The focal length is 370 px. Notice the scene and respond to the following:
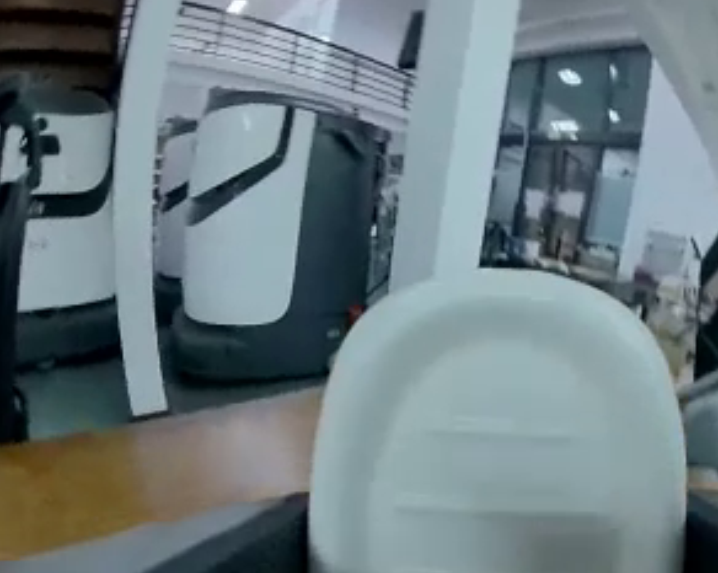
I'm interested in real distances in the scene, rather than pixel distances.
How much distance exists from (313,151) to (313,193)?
14.9 centimetres

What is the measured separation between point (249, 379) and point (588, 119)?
7046 mm

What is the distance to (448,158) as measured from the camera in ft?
3.629

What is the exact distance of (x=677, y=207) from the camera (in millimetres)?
4190

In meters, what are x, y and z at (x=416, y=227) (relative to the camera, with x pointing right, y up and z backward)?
(0.185, 0.199, -1.233)

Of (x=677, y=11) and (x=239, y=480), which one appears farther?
(x=677, y=11)

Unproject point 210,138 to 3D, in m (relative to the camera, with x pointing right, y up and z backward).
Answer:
(-0.535, 0.507, -1.313)

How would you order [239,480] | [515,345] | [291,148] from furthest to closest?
1. [291,148]
2. [239,480]
3. [515,345]

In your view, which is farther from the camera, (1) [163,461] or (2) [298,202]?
(2) [298,202]

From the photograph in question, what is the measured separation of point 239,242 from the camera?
1339 mm

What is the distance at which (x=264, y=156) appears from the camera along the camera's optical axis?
130.5 cm

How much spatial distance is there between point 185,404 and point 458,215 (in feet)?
3.763

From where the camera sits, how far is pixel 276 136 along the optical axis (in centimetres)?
130.3

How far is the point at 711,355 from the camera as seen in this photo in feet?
3.450

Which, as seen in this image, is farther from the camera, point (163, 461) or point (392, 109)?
point (392, 109)

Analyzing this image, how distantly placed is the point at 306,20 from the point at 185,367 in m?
7.298

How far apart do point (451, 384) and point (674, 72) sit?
3944mm

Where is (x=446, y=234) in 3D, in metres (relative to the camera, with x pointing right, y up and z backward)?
(0.270, 0.168, -1.161)

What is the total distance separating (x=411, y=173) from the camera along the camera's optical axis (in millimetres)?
1246

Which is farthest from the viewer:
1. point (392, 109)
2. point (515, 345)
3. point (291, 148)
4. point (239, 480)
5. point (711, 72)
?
point (392, 109)

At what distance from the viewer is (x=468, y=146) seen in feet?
3.695

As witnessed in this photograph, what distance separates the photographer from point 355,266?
1539mm

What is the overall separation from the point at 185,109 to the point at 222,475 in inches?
262.10
